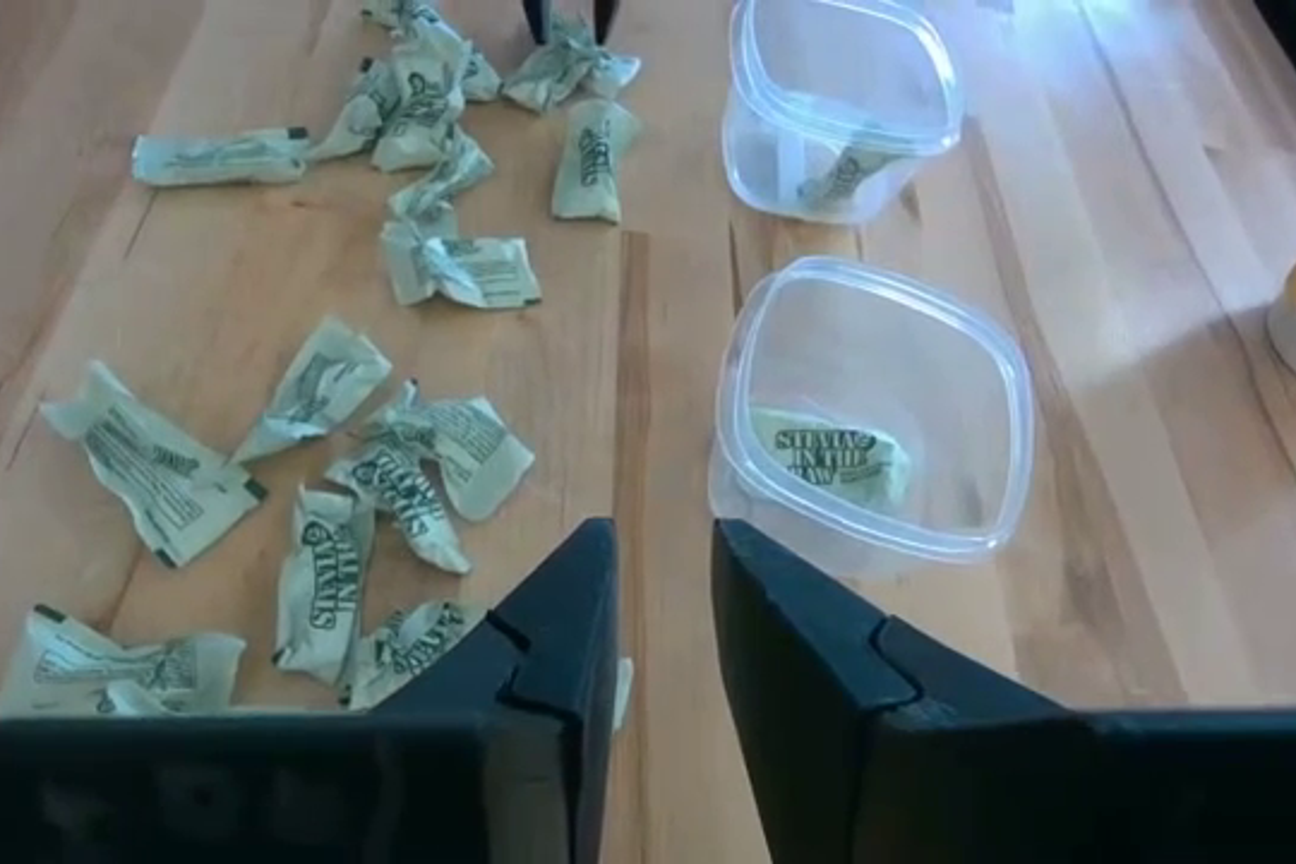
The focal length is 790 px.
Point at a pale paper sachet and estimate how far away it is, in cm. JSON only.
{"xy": [188, 493], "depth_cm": 21.7}
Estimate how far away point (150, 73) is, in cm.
29.4
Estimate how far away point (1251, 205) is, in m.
0.39
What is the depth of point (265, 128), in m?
0.29
